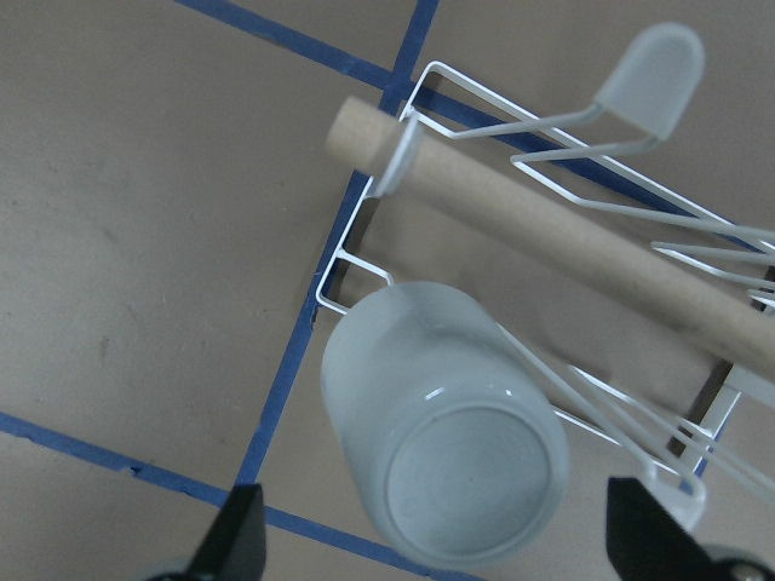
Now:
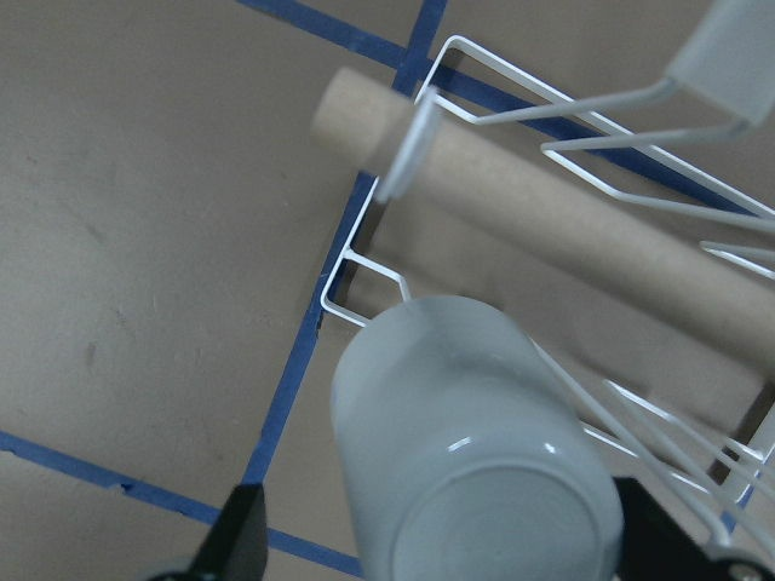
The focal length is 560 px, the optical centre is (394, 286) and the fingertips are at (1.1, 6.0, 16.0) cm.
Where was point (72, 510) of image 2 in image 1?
[83, 492]
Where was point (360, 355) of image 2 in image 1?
[350, 329]
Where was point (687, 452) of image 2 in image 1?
[646, 430]
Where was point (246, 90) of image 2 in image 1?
[249, 107]
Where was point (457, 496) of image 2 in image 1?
[436, 432]
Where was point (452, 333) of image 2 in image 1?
[428, 310]
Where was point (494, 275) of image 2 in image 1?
[470, 272]
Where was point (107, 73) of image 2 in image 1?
[123, 91]
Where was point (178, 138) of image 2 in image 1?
[187, 150]
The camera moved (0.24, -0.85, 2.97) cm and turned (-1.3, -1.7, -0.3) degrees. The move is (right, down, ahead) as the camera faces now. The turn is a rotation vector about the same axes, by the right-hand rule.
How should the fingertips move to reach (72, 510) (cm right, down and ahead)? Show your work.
Match in image 1: (83, 492)
Lens distortion: small
With the camera's turn undone = (83, 492) rotated by (1.3, 1.7, 0.3) degrees = (106, 473)
Disparity in y = 473 - 510 = -37 px
Pixels from centre = 473 - 286 = 187 px
Depth = (focal length × move down - pixels from centre × move ahead) / disparity = (560 × (-0.85) - 187 × 2.97) / (-37) = (-476 - 555.39) / (-37) = -1031.39 / (-37) = 27.9 cm
Right of the camera = (x - centre x) × depth / focal length = (72 - 394) × 27.9 / 560 = -16.0 cm
Down from the camera = (y - centre y) × depth / focal length = (510 - 286) × 27.9 / 560 = 11.2 cm
Offset = (right, down, depth) - fingertips = (-16.0, 11.2, 27.9) - (1.1, 6.0, 16.0) = (-17.1, 5.2, 11.9) cm
Would the fingertips close on that exact spot? no
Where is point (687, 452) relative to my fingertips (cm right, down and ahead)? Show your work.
Match in image 1: (646, 430)
Lens distortion: small
With the camera's turn undone = (646, 430) rotated by (1.3, 1.7, 0.3) degrees = (664, 420)
Disparity in y = 420 - 452 = -32 px
Pixels from centre = 420 - 286 = 134 px
Depth = (focal length × move down - pixels from centre × move ahead) / disparity = (560 × (-0.85) - 134 × 2.97) / (-32) = (-476 - 397.98) / (-32) = -873.98 / (-32) = 27.3 cm
Right of the camera = (x - centre x) × depth / focal length = (687 - 394) × 27.3 / 560 = 14.3 cm
Down from the camera = (y - centre y) × depth / focal length = (452 - 286) × 27.3 / 560 = 8.1 cm
Offset = (right, down, depth) - fingertips = (14.3, 8.1, 27.3) - (1.1, 6.0, 16.0) = (13.2, 2.1, 11.3) cm
Would the fingertips close on that exact spot? no
